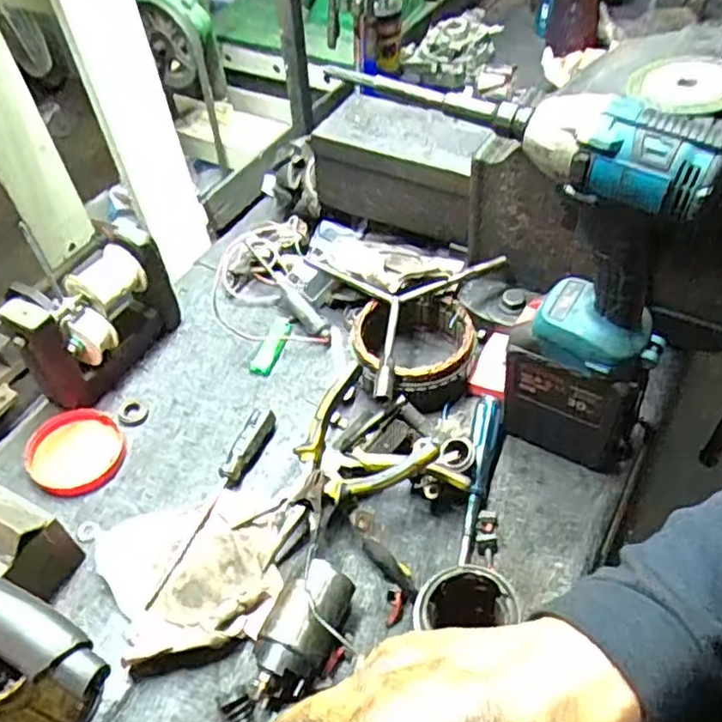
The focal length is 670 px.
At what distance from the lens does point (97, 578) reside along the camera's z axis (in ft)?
1.910

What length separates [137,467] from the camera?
25.81 inches

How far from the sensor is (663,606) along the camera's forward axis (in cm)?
26.6

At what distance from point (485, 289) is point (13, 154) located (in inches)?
26.98

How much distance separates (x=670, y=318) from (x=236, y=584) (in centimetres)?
50.6

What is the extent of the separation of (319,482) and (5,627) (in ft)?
0.922

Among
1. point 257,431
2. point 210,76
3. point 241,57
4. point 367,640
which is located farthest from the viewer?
point 241,57

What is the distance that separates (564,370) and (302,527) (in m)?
0.265

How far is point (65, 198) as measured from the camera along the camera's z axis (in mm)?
1048

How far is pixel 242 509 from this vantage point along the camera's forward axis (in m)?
0.616

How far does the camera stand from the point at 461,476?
0.594m

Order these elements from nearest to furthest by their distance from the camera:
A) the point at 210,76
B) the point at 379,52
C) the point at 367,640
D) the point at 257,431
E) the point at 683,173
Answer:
the point at 683,173 < the point at 367,640 < the point at 257,431 < the point at 379,52 < the point at 210,76

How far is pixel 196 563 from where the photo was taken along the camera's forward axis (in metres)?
0.574

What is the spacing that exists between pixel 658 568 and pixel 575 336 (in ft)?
0.923

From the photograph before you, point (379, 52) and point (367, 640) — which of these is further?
point (379, 52)

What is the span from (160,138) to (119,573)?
547 mm

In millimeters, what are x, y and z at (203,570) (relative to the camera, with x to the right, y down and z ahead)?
(-133, 177, 568)

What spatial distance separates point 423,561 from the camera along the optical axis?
1.957 ft

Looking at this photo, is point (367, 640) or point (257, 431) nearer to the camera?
point (367, 640)

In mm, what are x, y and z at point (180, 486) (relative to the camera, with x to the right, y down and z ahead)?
(-171, 119, 644)

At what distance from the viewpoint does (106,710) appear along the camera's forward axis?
20.37 inches

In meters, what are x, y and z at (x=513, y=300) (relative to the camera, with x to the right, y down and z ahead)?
(0.164, -0.065, 0.720)

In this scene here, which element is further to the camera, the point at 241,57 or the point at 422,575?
the point at 241,57
